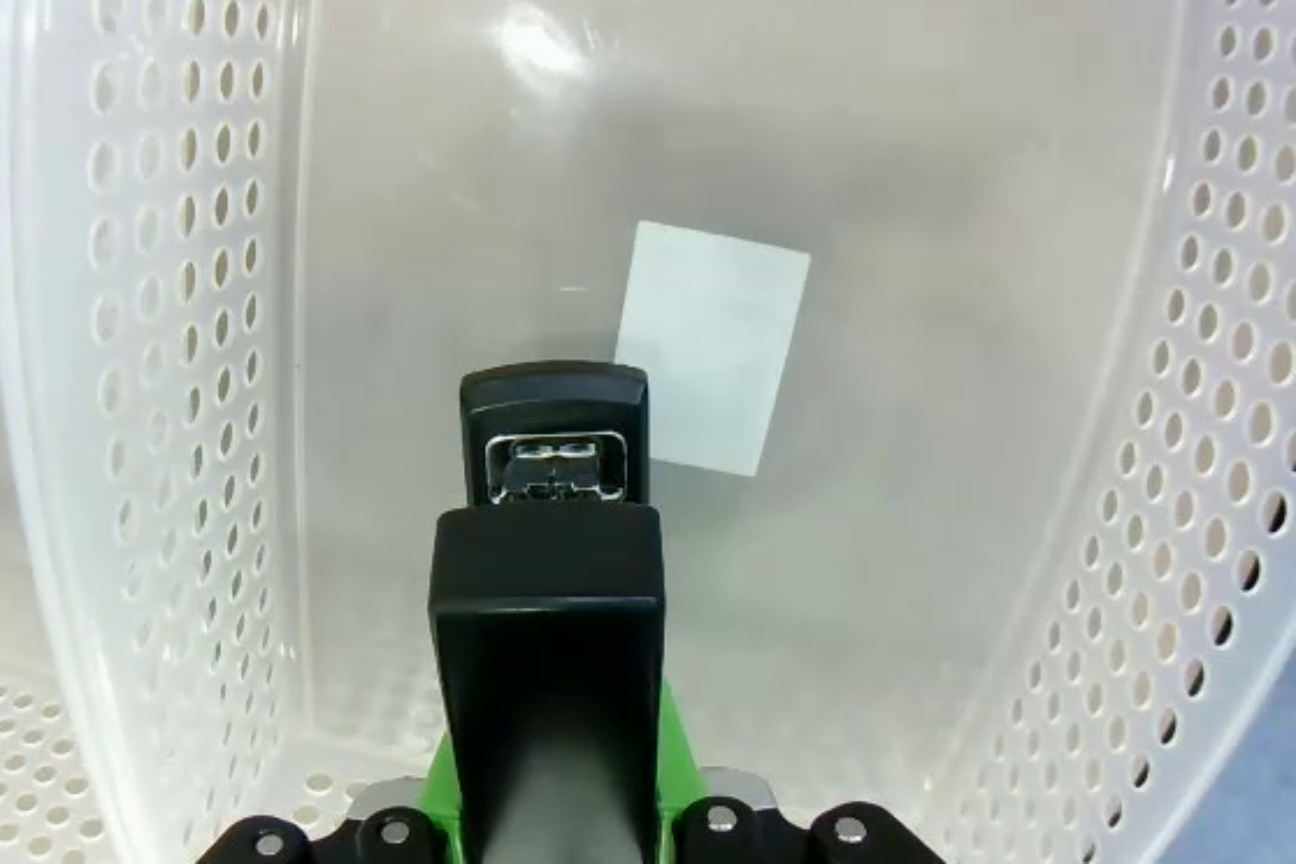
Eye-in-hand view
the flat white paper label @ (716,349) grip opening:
3.5 centimetres
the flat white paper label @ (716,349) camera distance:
17.0 centimetres
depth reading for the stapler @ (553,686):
9.5 centimetres
